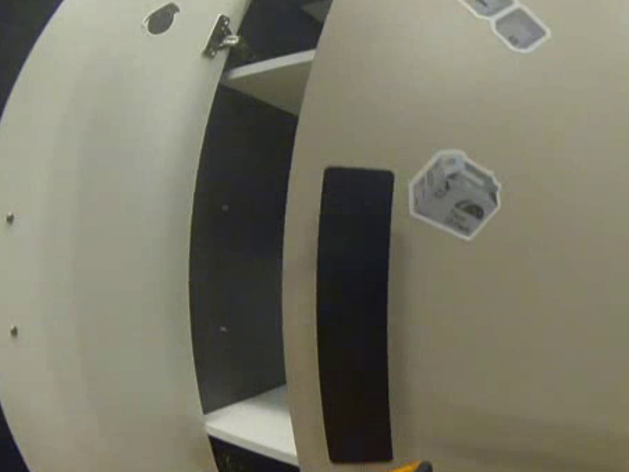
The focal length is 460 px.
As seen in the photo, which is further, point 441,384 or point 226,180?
point 226,180

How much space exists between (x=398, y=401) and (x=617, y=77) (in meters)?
0.27

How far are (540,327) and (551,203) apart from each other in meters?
0.08

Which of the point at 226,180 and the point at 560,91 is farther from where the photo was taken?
the point at 226,180

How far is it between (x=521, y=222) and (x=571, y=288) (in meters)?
0.05

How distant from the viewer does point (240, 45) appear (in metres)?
0.62

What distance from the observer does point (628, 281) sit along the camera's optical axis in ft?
0.66

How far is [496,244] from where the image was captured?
0.781 feet

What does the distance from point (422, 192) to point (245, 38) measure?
513mm

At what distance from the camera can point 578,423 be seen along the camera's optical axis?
0.21 metres

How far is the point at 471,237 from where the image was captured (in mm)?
244

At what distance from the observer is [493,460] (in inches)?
9.09

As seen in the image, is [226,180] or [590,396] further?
[226,180]

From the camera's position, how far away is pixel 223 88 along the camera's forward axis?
64.8cm

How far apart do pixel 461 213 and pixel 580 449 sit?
7.31 inches

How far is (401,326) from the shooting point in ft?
0.84

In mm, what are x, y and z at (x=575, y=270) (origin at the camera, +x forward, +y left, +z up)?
(218, -147, -22)

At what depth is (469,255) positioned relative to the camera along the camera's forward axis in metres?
0.24

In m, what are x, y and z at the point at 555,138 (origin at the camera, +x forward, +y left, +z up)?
(0.229, -0.137, 0.070)

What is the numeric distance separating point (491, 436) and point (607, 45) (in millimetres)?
301

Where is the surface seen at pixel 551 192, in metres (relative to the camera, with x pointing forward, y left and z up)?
(0.227, -0.135, 0.031)
